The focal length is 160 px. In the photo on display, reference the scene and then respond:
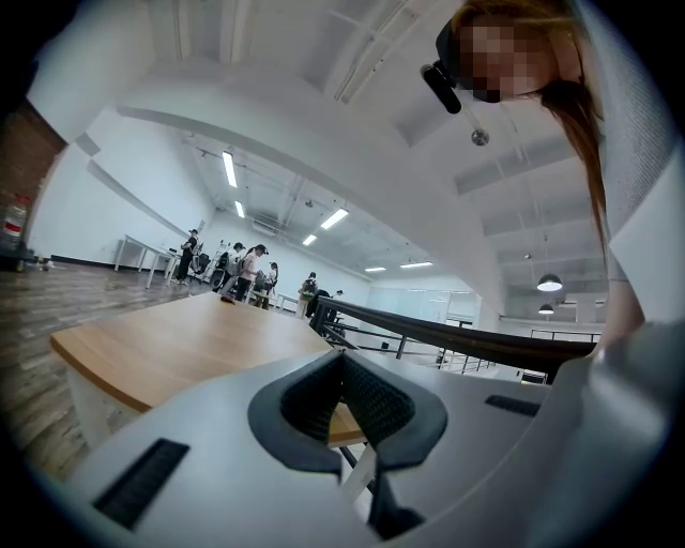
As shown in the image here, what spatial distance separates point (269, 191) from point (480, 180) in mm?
5106

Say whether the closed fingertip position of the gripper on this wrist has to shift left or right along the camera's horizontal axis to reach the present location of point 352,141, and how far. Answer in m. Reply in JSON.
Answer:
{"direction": "right", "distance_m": 0.118}

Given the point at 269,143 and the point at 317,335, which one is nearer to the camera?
the point at 317,335

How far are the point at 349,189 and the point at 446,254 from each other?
200.3 cm

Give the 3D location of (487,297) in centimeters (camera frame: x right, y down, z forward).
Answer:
(395.3, 65.4, 351.7)

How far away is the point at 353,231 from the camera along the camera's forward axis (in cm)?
542.4

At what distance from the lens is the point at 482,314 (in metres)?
3.81

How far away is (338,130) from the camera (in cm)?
157.3

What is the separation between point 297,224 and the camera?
5796 mm

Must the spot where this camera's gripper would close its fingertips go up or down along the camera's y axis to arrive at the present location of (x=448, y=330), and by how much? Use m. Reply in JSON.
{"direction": "down", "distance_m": 0.129}

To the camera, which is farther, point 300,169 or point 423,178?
point 423,178

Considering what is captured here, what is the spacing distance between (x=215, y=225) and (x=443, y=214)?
21.997ft

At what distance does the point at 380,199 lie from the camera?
72.08 inches

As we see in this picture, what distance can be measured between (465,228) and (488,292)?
2.12 metres

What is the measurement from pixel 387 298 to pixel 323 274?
2535 mm

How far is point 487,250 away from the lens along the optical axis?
11.319ft

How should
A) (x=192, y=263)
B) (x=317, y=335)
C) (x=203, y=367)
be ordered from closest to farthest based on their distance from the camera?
1. (x=203, y=367)
2. (x=317, y=335)
3. (x=192, y=263)

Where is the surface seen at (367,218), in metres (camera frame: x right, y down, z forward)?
(0.729, -1.567, 4.499)

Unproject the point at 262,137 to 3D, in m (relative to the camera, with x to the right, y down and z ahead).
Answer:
(-0.784, -1.339, 1.221)

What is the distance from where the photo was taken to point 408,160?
2078 millimetres

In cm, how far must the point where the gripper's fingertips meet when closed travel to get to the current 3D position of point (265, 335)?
70.3

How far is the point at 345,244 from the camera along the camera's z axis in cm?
634.3

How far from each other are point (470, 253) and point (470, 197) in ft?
3.96

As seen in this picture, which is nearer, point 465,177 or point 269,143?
point 269,143

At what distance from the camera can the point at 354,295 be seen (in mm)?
6021

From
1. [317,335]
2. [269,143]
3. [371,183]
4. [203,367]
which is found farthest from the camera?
[371,183]

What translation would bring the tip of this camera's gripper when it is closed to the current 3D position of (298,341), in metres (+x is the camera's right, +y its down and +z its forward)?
(-0.227, 0.289, 0.641)
